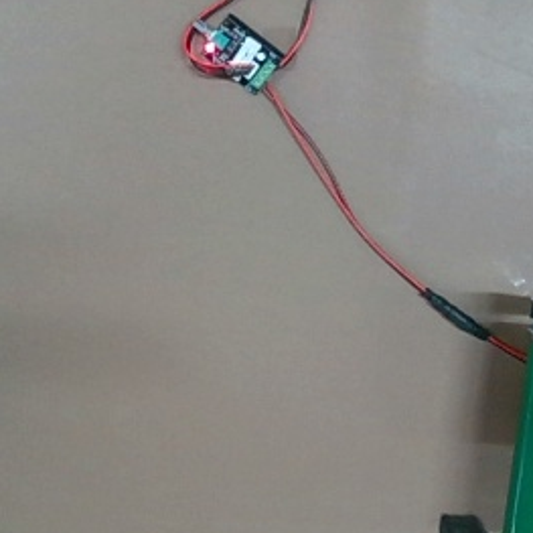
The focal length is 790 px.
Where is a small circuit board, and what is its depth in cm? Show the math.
Location: (244, 49)
Endpoints: (213, 31), (270, 74)
Apparent size = sqrt((270 - 213)^2 + (74 - 31)^2) = 71 px
Physical size: about 4.9 cm
Distance = focal length * physical size / apparent size = 790 * 4.9 / 71 = 54.5 cm
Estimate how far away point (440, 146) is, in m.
0.57
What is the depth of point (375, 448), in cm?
60.2
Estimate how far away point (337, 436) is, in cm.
60.0
